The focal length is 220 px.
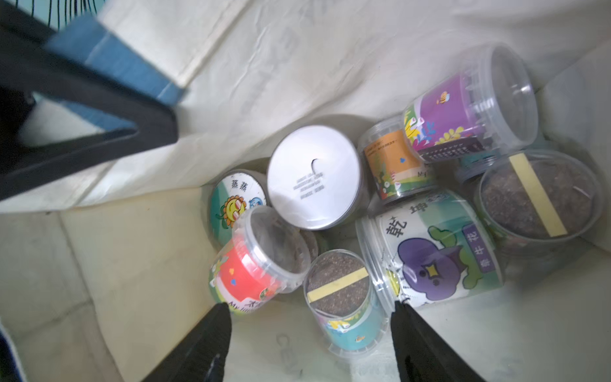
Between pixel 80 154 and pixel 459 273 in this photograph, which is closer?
pixel 80 154

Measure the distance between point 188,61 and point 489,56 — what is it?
0.563ft

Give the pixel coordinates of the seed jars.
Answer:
[440,259]

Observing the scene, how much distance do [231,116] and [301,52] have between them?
5.0 cm

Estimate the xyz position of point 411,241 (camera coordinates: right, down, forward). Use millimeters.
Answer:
(81, 36, 167)

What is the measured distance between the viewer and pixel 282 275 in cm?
16.7

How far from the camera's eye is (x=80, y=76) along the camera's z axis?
0.257ft

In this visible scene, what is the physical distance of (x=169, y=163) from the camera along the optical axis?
0.478 feet

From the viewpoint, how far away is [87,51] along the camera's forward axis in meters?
0.08

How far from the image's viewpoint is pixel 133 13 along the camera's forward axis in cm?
8.0

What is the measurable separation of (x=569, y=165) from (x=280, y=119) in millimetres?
178

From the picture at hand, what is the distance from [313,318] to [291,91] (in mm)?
177

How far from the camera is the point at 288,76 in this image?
0.12 meters

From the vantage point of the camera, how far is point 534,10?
0.11m

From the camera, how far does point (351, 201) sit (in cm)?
16.7

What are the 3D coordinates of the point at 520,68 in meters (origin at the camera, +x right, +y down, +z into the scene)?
(0.139, -0.074, 0.140)

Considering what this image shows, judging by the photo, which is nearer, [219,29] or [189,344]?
[189,344]
